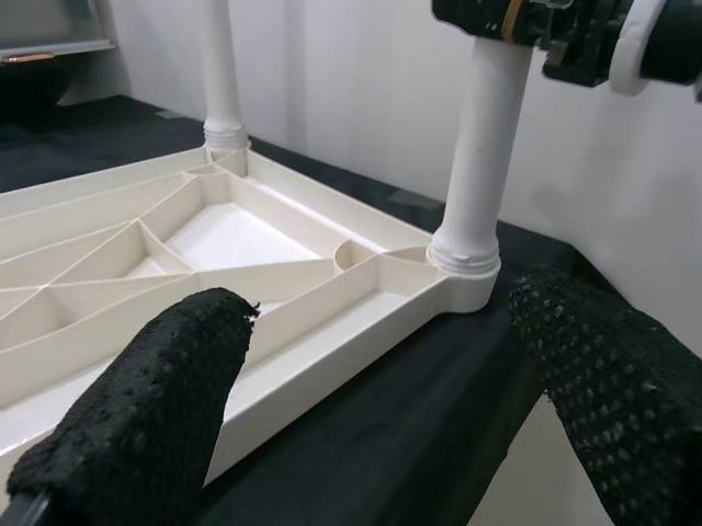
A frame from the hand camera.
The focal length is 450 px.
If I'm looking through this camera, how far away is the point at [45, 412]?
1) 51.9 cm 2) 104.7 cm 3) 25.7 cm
3

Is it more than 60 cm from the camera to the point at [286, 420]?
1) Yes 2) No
2

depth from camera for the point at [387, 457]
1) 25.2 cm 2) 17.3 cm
1

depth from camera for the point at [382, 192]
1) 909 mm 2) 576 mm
2

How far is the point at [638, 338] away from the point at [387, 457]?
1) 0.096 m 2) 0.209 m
2

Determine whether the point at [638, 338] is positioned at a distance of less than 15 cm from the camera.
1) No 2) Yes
2

